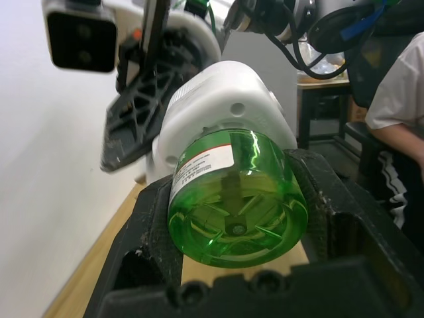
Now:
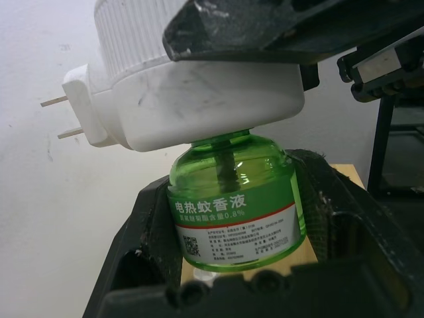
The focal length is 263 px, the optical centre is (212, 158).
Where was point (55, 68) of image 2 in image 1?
out of view
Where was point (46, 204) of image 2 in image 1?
out of view
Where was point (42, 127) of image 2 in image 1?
out of view
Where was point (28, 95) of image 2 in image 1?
out of view
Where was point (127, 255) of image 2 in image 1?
on the gripper
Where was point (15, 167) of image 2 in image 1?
out of view
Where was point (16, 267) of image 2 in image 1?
out of view
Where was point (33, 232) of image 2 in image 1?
out of view
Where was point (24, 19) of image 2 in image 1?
out of view
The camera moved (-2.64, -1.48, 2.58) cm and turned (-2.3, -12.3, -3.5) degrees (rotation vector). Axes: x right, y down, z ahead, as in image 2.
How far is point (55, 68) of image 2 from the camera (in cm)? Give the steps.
In image 1: out of view, so can't triangulate
Depth by eye ≈ 20.0 cm
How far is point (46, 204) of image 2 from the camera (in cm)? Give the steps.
In image 1: out of view, so can't triangulate
Depth by eye ≈ 20.5 cm
